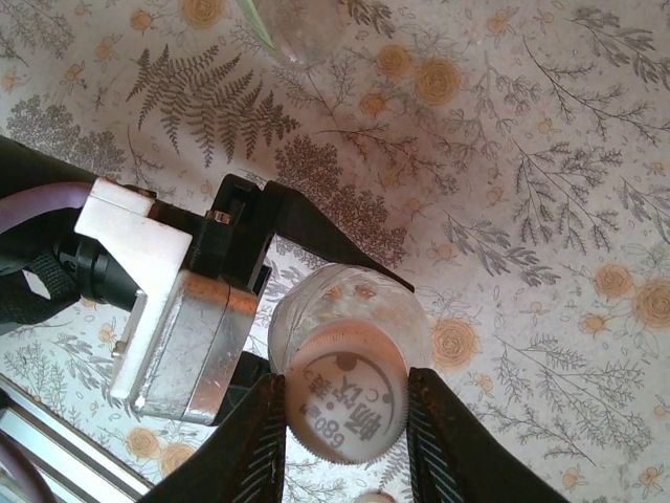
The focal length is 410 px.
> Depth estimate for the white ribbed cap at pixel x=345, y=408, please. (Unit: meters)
0.092 meters
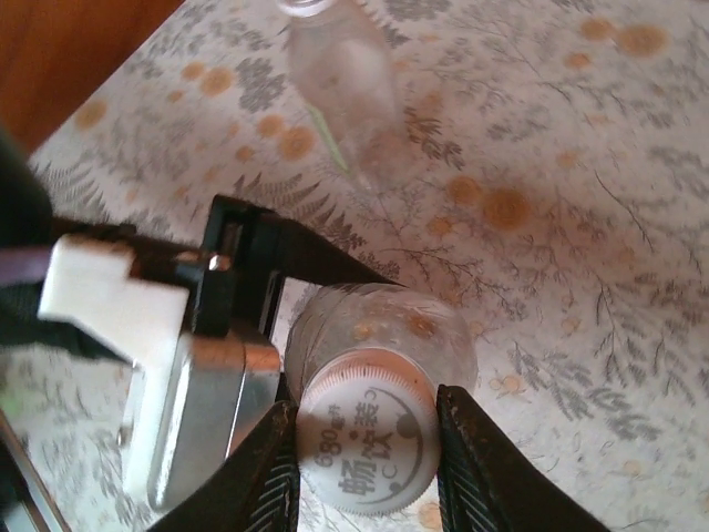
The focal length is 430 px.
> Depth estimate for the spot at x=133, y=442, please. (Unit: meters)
0.103 meters
